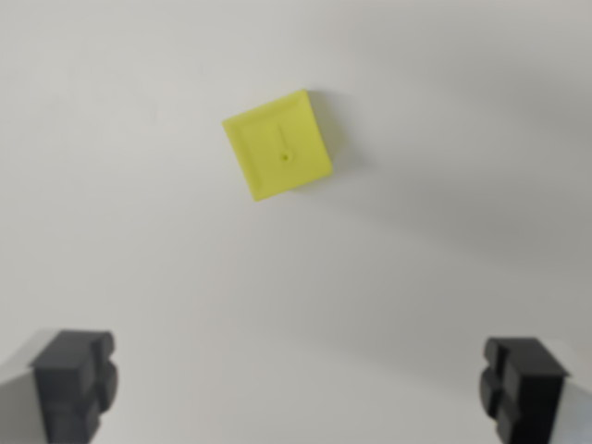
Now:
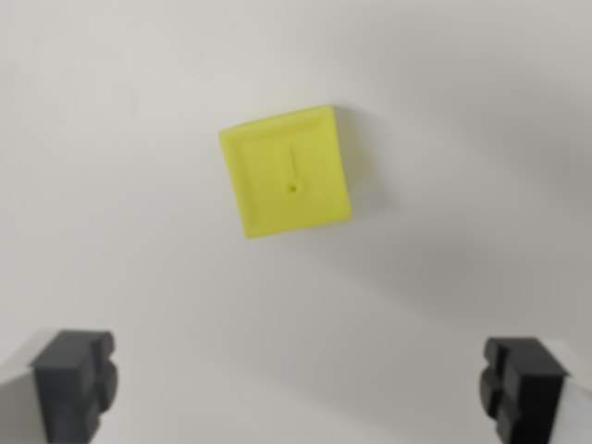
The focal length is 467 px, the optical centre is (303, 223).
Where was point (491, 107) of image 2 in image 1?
[436, 73]
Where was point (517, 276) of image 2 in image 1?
[481, 207]
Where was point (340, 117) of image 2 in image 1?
[314, 98]
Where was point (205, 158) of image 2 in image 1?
[215, 148]
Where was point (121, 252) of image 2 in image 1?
[159, 234]
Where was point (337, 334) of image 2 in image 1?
[341, 278]
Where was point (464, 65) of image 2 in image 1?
[409, 42]
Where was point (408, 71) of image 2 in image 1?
[365, 54]
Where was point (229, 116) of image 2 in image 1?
[229, 111]
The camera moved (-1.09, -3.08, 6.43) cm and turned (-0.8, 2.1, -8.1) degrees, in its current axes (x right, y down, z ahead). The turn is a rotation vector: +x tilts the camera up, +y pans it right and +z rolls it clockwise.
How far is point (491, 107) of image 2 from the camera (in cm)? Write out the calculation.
Match in image 1: (436, 73)
Lens distortion: small
Corrected for the turn = (436, 73) rotated by (0.8, -2.1, 8.1) degrees = (438, 86)
Parallax in x = 438 - 491 = -53 px
Pixels from centre = 438 - 303 = 135 px
Depth = (focal length · move right - pixels from centre · move ahead) / parallax = (467 · (-1.09) - 135 · 6.43) / (-53) = (-509.03 - 868.05) / (-53) = -1377.08 / (-53) = 26.0 cm
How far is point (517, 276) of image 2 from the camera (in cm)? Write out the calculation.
Match in image 1: (481, 207)
Lens distortion: small
Corrected for the turn = (481, 207) rotated by (0.8, -2.1, 8.1) degrees = (463, 224)
Parallax in x = 463 - 517 = -54 px
Pixels from centre = 463 - 303 = 160 px
Depth = (focal length · move right - pixels from centre · move ahead) / parallax = (467 · (-1.09) - 160 · 6.43) / (-54) = (-509.03 - 1028.8) / (-54) = -1537.83 / (-54) = 28.5 cm
